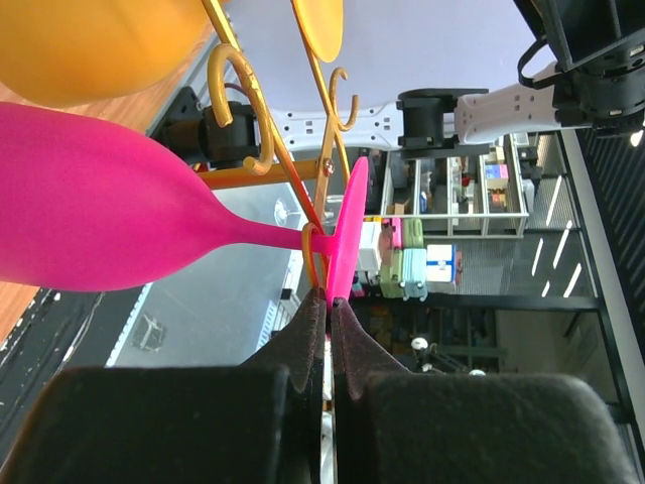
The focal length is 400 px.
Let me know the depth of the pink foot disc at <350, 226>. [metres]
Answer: 0.145m
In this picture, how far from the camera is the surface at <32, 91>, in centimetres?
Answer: 20.0cm
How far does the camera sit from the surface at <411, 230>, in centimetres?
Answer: 395.6cm
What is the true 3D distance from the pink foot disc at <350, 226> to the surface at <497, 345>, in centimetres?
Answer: 441.3cm
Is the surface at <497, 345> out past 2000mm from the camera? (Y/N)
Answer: Y
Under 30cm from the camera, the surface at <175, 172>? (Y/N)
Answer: Y
